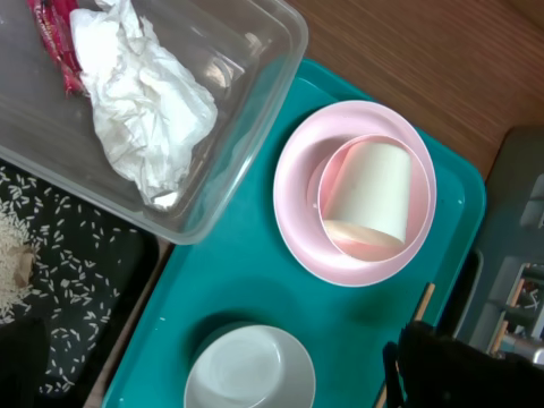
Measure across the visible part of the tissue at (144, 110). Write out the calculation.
Real size: about 13.9 cm
Edges: (71, 24), (189, 163)
Size in the image = sqrt((189 - 71)^2 + (163 - 24)^2) = 182 px
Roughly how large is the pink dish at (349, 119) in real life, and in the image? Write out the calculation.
Real size: about 18.8 cm
Edges: (354, 101), (354, 286)
Size in the image = 286 - 101 = 185 px
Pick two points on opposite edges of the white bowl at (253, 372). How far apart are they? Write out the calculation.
Real size: about 11.4 cm
Edges: (194, 366), (312, 366)
Size in the image = 312 - 194 = 118 px
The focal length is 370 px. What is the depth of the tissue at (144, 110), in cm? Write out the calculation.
Depth = focal length * real size / size in the image = 370 * 13.9 / 182 = 28.3 cm
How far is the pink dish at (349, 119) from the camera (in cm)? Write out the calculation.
Depth = focal length * real size / size in the image = 370 * 18.8 / 185 = 37.6 cm
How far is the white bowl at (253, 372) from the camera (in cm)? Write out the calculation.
Depth = focal length * real size / size in the image = 370 * 11.4 / 118 = 35.7 cm
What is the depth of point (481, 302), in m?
0.386
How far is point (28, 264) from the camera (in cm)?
31.2
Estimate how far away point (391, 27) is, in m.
0.397
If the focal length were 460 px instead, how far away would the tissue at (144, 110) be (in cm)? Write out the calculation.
Depth = focal length * real size / size in the image = 460 * 13.9 / 182 = 35.1 cm
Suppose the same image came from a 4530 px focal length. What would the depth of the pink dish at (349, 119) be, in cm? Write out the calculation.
Depth = focal length * real size / size in the image = 4530 * 18.8 / 185 = 460.3 cm
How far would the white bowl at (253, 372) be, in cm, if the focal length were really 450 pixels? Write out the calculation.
Depth = focal length * real size / size in the image = 450 * 11.4 / 118 = 43.5 cm
